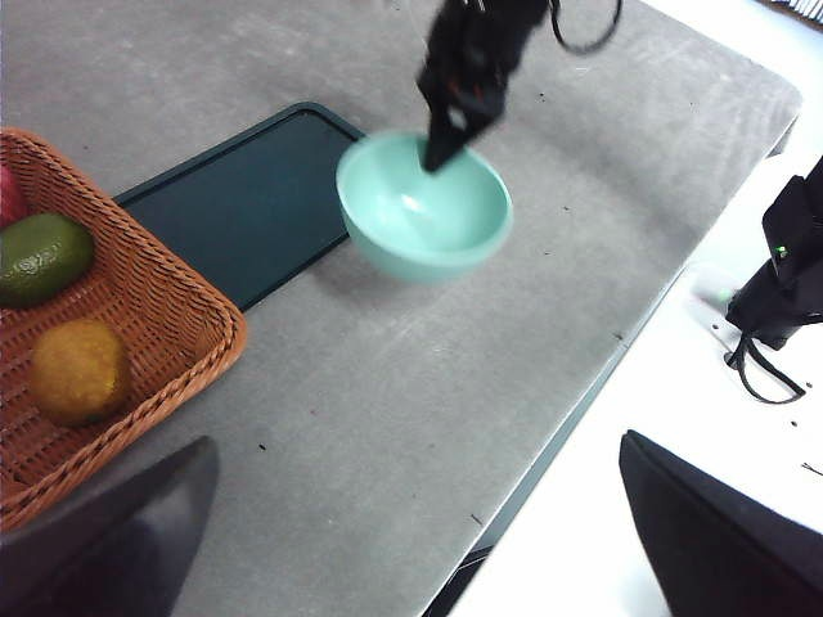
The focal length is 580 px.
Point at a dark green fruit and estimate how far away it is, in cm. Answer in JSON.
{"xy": [41, 257], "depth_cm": 40.9}
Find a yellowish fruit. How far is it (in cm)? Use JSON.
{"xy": [81, 370], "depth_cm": 36.6}
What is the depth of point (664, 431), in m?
0.477
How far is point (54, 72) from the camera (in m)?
0.607
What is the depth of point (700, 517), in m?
0.091
